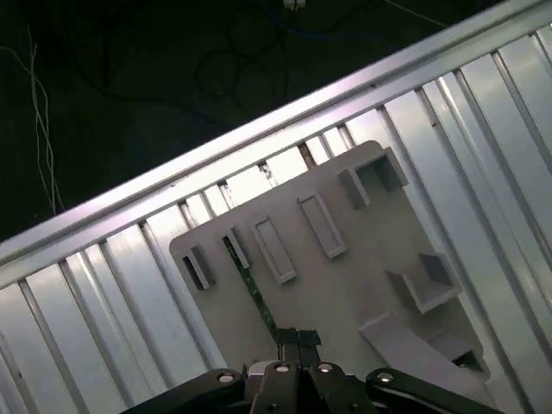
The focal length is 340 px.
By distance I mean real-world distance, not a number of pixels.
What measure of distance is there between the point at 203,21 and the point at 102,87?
410mm

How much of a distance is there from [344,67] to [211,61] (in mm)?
447

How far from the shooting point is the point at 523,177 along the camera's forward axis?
30.9cm

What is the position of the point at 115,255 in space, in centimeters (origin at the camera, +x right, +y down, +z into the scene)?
(-14.3, 3.9, 30.4)

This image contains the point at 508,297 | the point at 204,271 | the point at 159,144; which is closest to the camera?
the point at 204,271

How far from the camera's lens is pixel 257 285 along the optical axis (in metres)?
0.298

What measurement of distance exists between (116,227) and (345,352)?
0.231 metres

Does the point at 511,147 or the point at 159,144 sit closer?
the point at 511,147

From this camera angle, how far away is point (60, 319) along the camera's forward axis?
0.301 meters

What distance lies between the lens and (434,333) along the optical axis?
29.6cm

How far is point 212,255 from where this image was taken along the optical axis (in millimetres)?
298

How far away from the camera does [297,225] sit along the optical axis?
0.979 ft

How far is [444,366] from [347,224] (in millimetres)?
141

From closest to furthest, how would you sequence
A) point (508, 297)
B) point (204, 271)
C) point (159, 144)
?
point (204, 271), point (508, 297), point (159, 144)

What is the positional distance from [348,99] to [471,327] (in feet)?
0.759

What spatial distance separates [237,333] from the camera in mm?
296

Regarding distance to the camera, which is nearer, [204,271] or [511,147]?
[204,271]

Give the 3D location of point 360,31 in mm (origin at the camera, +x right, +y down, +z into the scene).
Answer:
(293, -613, 1151)

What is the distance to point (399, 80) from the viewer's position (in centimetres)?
31.0

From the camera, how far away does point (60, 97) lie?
3.740 ft

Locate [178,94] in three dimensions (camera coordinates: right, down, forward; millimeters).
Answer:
(-322, -394, 1139)

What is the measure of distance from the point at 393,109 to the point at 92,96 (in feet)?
3.731

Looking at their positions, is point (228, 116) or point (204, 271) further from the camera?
point (228, 116)
